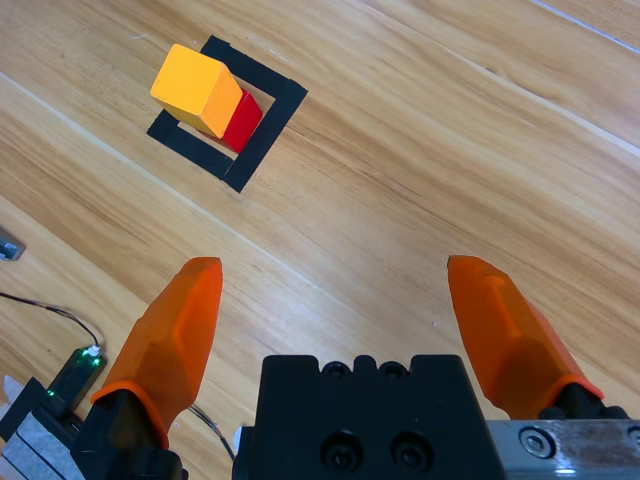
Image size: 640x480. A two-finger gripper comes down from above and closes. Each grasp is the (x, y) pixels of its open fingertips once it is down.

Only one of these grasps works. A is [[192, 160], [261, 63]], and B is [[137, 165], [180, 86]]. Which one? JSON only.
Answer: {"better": "A", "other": "finger_hits_object"}

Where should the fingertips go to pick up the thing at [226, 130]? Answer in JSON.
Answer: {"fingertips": [[184, 154], [228, 50]]}

